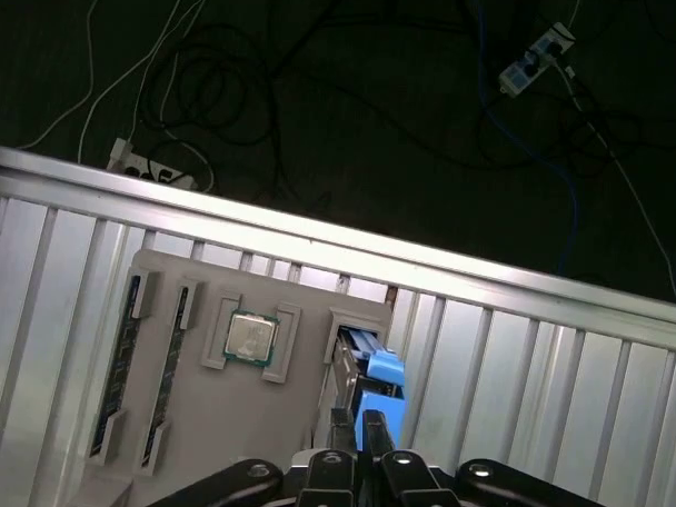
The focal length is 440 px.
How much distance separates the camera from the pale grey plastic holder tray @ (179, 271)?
About 0.343 m.

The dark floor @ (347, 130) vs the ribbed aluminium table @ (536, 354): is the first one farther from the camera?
Yes.

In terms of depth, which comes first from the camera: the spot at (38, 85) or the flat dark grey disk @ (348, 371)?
The nearer one is the flat dark grey disk @ (348, 371).

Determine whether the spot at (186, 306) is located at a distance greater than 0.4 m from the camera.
No.

